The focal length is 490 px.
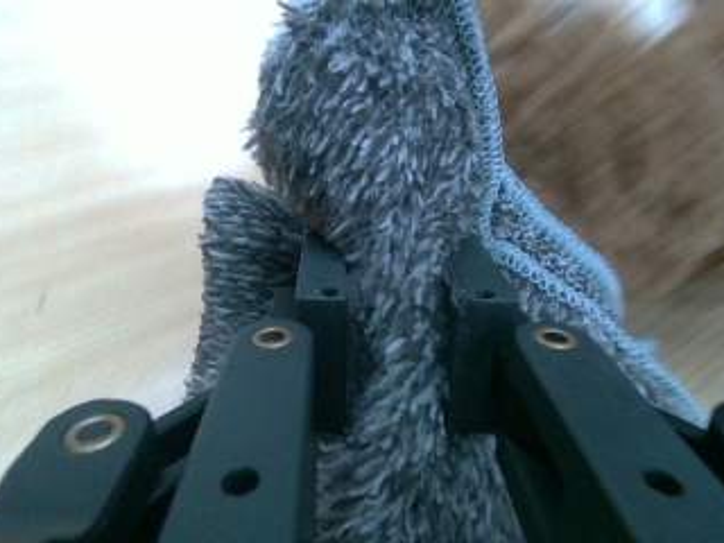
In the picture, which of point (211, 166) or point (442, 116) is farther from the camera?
point (211, 166)

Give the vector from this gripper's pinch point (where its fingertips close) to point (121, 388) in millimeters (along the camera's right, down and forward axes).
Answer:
(-86, 44, 59)

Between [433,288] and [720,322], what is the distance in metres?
0.198

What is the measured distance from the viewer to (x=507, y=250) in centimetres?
11.1

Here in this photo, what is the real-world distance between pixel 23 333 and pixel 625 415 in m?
0.189

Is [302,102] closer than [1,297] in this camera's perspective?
Yes

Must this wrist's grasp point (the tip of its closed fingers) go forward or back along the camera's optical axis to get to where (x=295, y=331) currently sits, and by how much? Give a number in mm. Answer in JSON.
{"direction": "back", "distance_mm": 28}

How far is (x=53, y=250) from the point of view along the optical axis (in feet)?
0.634

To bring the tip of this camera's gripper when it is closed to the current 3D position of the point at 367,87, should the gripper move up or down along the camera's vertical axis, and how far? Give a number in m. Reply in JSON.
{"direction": "up", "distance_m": 0.031}

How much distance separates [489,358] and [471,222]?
0.100 feet

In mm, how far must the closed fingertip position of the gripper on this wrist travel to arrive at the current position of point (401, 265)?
14

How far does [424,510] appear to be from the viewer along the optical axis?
8.6 centimetres

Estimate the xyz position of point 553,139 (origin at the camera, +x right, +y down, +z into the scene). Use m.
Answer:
(0.071, -0.049, 0.184)

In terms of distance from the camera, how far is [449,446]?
0.091 meters

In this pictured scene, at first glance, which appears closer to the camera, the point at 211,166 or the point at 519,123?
the point at 519,123

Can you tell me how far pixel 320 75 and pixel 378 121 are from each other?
14 mm

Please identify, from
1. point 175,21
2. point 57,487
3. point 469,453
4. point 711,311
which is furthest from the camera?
point 175,21

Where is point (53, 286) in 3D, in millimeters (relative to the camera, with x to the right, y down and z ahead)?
(-117, 6, 184)

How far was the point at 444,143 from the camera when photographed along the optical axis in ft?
0.322

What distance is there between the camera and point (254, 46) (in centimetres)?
29.5

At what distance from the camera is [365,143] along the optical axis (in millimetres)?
95

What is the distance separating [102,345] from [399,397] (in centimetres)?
13.0

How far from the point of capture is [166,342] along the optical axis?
0.178m

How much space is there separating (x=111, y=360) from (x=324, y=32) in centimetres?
13.6

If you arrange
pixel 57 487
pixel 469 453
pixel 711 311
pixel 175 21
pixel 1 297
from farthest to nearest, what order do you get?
pixel 175 21, pixel 711 311, pixel 1 297, pixel 469 453, pixel 57 487

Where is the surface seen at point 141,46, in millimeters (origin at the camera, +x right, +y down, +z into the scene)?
(-127, -130, 280)

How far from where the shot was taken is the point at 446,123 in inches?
3.88
